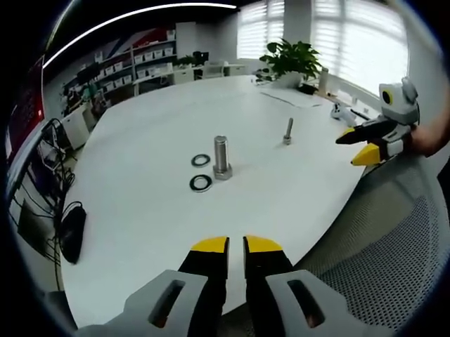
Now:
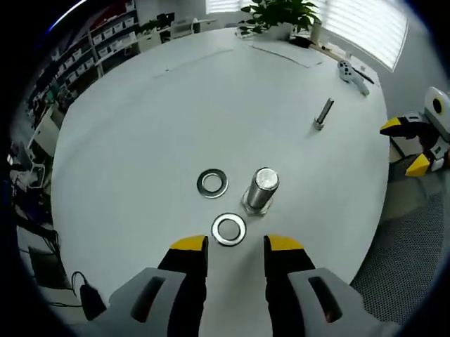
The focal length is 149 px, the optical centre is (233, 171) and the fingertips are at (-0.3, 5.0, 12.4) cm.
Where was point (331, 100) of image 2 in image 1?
[292, 119]
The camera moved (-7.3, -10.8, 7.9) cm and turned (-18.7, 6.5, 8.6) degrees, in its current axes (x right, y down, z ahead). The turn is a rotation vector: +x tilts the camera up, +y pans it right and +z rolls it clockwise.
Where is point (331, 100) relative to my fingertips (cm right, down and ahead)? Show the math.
Same point in image 1: (292, 119)
Lens distortion: too large to triangulate
Depth by eye ≈ 16.3 cm
Right of the camera ≈ 14.1 cm
Down from the camera ≈ -10.1 cm
From the fingertips = (right, down, depth) - fingertips = (14.1, -10.1, 16.3) - (-0.3, 5.0, 12.4) = (14.4, -15.1, 3.9) cm
Between the fingers? no
